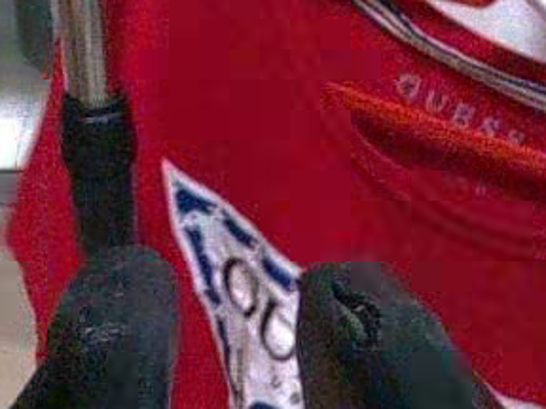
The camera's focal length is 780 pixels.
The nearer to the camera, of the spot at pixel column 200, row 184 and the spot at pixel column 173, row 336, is the spot at pixel column 173, row 336.
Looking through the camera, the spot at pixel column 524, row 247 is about 31.6 cm away.
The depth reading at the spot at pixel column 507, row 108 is 28.8 cm.
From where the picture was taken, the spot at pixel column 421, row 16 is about 28.7 cm away.
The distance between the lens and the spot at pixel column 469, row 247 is 31.4 cm.
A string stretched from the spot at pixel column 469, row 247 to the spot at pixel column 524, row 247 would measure 2.2 cm.
